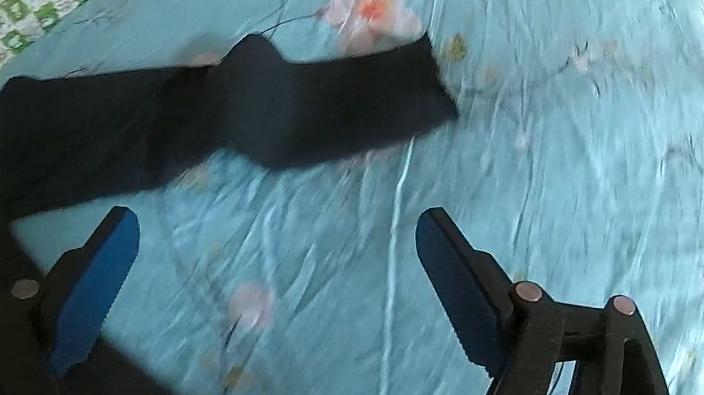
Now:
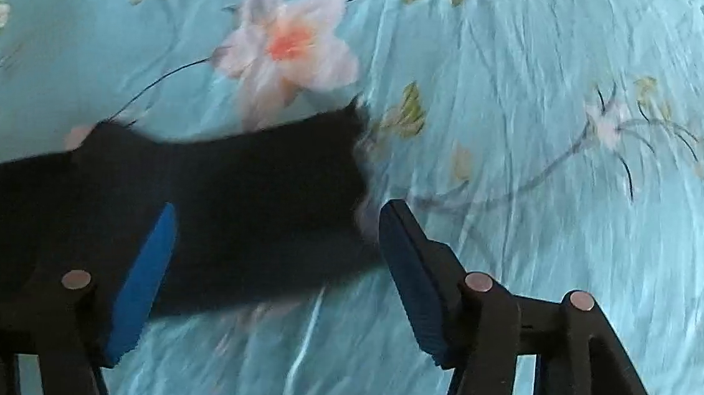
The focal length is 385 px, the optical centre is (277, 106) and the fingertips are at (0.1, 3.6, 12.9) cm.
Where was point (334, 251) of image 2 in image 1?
[420, 112]
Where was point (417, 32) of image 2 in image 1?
[459, 7]
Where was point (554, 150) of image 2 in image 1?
[547, 70]
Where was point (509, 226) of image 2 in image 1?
[523, 103]
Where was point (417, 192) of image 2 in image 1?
[466, 87]
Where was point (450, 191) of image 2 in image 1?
[486, 87]
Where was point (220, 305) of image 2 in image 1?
[340, 155]
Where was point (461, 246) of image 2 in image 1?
[496, 112]
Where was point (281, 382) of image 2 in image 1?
[392, 195]
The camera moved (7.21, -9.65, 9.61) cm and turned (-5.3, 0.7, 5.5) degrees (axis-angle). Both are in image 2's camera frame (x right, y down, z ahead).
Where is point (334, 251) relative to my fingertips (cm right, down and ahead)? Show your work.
In image 1: (420, 112)
Lens distortion: small
With the camera's turn undone = (420, 112) rotated by (5.3, -0.7, -5.5) degrees = (414, 63)
Shift in y = 63 - 251 = -188 px
Pixels from centre = 63 - 106 = -43 px
Depth = (focal length * move down - pixels from centre * move ahead) / shift = (385 * (-9.65) - (-43) * 9.61) / (-188) = (-3715.25 - (-413.23)) / (-188) = -3302.02 / (-188) = 17.6 cm
Right of the camera ~ 2.8 cm
Down from the camera ~ 7.1 cm
From the fingertips = (right, down, depth) - fingertips = (2.8, 7.1, 17.6) - (0.1, 3.6, 12.9) = (2.7, 3.5, 4.7) cm
Would closing now pinch that exact spot? no
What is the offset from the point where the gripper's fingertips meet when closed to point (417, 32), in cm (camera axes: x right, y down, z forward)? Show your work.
In image 1: (459, 7)
Lens distortion: too large to triangulate
Depth ~ 22.9 cm
Right of the camera ~ 8.9 cm
Down from the camera ~ -4.7 cm
From the fingertips = (right, down, depth) - fingertips = (8.9, -4.7, 22.9) - (0.1, 3.6, 12.9) = (8.8, -8.3, 10.0) cm
Would closing now pinch that exact spot? no
